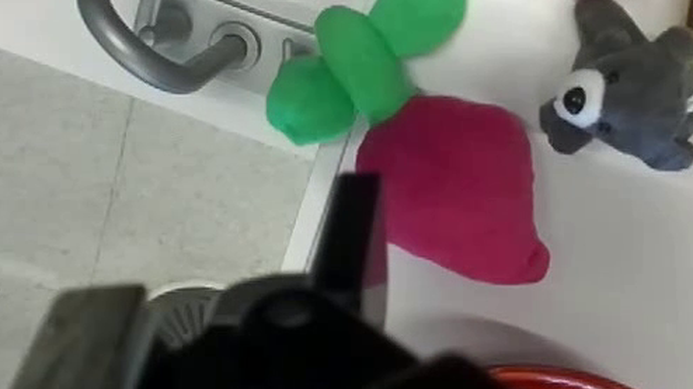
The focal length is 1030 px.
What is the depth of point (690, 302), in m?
0.38
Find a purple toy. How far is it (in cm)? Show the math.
Position in the image: (445, 152)
Edges: (432, 96), (464, 276)
Size in pixels = √((464 - 432)² + (276 - 96)²) = 183 px
Actual size ≈ 6.2 cm
Distance from the camera = focal length · actual size / size in pixels = 1030 · 6.2 / 183 = 34.9 cm
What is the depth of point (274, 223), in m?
1.31
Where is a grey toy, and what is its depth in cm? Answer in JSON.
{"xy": [631, 89], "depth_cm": 31.4}
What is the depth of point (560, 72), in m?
0.37
